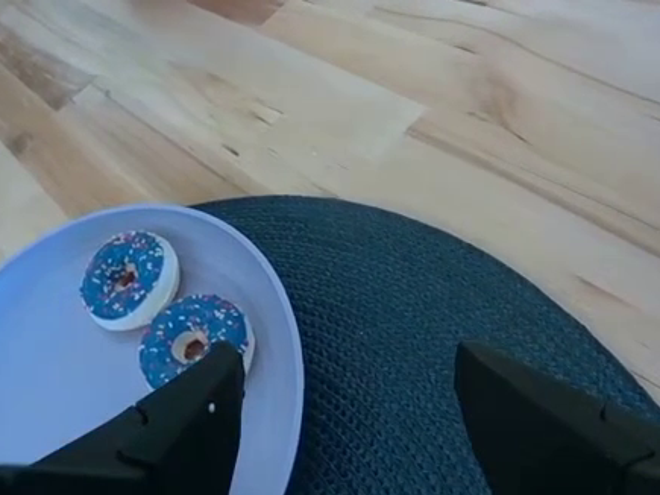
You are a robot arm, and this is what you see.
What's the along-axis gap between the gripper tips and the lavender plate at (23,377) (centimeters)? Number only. 10.8
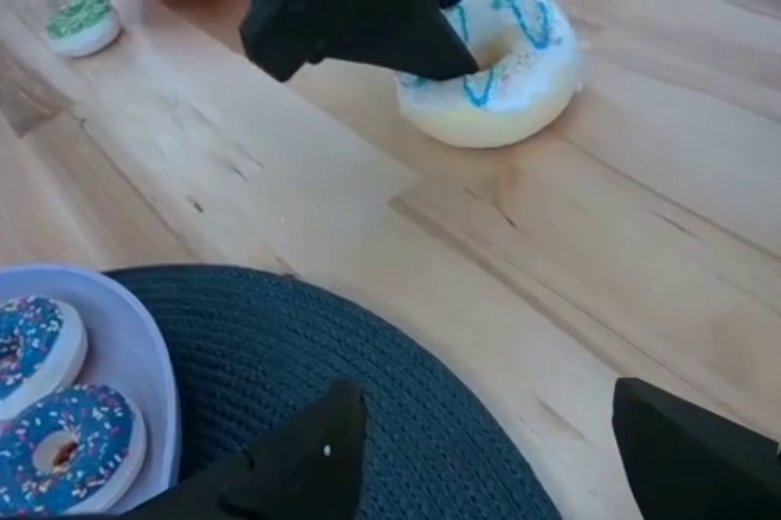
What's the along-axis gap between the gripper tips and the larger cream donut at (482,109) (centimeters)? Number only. 14.6
